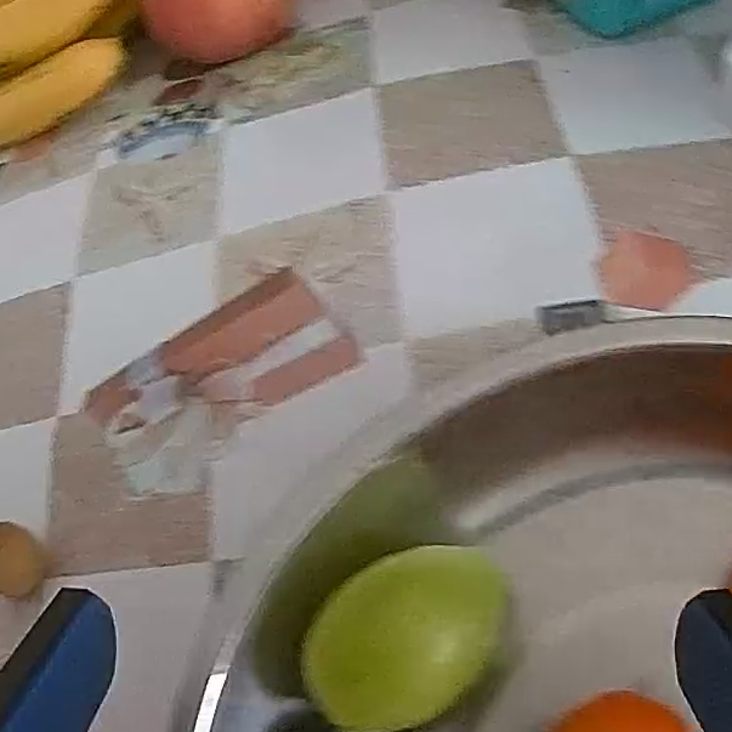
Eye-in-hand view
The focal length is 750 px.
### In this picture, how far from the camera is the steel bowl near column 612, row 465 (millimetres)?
193 millimetres

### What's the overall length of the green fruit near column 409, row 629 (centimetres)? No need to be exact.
5 centimetres

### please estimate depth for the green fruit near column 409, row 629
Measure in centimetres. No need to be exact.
16 centimetres

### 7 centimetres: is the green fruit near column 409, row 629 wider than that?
No

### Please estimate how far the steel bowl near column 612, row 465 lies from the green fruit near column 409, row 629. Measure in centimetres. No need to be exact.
7 centimetres

